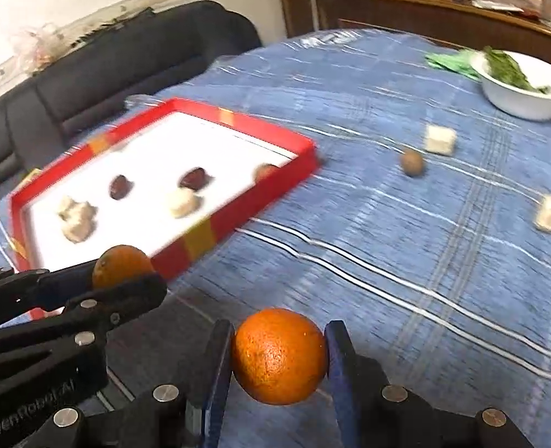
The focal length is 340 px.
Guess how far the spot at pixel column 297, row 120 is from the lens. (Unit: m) 0.38
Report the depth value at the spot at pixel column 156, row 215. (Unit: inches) 11
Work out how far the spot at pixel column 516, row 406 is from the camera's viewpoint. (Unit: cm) 12
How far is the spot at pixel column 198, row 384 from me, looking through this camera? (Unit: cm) 8
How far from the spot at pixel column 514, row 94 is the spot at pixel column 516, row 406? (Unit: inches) 14
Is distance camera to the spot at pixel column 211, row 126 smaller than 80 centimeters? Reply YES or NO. YES
